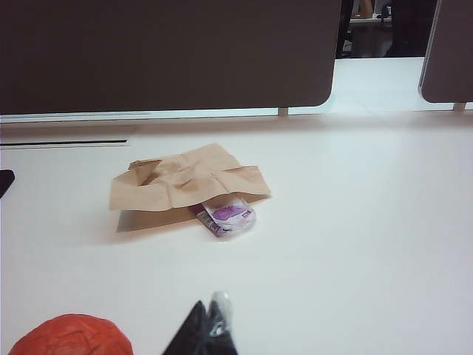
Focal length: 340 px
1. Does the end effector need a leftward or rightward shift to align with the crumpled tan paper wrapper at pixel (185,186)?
Left.
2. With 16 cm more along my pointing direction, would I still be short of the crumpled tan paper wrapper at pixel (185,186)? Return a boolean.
True
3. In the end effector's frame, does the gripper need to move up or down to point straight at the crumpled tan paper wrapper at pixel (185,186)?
Down.
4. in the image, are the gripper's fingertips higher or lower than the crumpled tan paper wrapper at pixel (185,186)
Lower.
